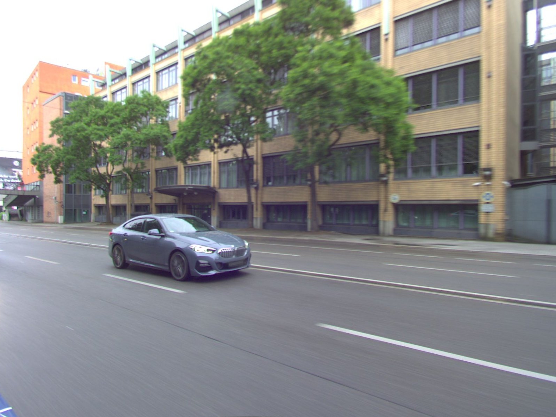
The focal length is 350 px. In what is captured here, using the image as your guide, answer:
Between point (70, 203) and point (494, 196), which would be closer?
point (494, 196)

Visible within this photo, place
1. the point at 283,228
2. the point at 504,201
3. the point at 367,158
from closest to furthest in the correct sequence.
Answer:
the point at 504,201
the point at 367,158
the point at 283,228

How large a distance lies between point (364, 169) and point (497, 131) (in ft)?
27.2

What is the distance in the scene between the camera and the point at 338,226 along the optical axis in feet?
90.5

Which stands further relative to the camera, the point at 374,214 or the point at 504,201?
the point at 374,214

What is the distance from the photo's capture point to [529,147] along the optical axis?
29203 millimetres

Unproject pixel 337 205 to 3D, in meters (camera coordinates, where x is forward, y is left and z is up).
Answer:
(27.15, -4.58, 0.24)

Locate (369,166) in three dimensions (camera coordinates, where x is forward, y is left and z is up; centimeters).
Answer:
(2575, -659, 296)

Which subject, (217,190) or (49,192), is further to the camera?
(49,192)

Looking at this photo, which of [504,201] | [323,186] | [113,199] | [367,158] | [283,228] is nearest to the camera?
[504,201]

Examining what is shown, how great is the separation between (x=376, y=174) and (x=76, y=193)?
160ft

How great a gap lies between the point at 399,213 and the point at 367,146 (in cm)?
523

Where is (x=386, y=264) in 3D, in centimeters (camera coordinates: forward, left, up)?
(994, -300, -153)

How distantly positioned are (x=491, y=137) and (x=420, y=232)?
6.69m

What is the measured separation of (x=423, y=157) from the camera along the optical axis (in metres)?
23.6

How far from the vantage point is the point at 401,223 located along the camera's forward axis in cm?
2517

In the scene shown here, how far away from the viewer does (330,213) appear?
28.5 m

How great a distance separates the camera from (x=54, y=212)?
4941 cm

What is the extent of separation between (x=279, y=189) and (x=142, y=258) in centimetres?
2253

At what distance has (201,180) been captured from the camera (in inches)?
1488

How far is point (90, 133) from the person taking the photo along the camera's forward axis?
3369 centimetres

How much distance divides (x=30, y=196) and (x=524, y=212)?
64333 millimetres

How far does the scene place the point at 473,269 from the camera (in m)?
9.40
